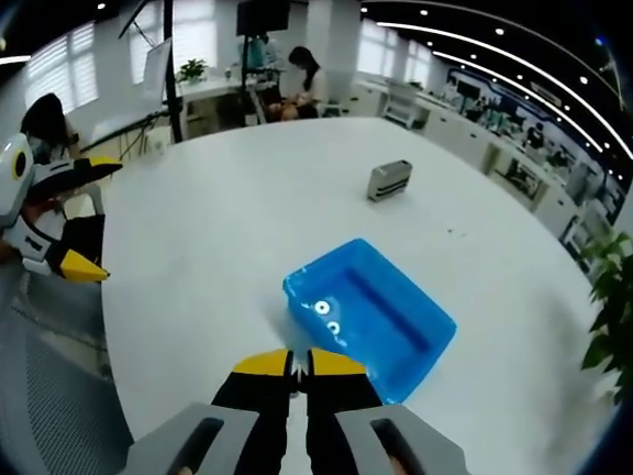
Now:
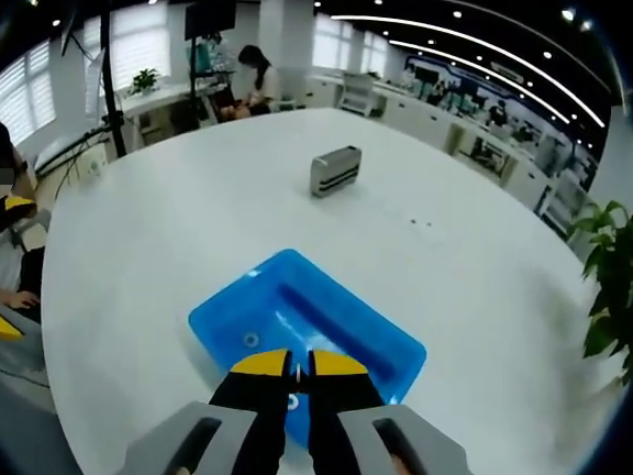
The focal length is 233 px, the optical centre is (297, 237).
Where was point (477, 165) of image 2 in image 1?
[511, 187]
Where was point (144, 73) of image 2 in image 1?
[192, 62]
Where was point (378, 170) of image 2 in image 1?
[423, 183]
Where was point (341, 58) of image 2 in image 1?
[385, 66]
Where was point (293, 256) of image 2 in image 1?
[363, 245]
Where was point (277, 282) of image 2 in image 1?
[346, 265]
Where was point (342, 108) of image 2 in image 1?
[386, 116]
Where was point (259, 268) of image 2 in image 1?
[337, 251]
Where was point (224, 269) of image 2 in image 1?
[297, 252]
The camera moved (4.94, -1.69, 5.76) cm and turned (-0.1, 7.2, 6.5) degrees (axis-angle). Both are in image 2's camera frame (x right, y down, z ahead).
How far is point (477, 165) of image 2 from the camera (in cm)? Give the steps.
Match in image 1: (511, 187)
Lens distortion: too large to triangulate
Depth ≈ 307.1 cm
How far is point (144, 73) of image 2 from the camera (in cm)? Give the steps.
Match in image 1: (192, 62)
Lens distortion: too large to triangulate
Depth ≈ 178.5 cm
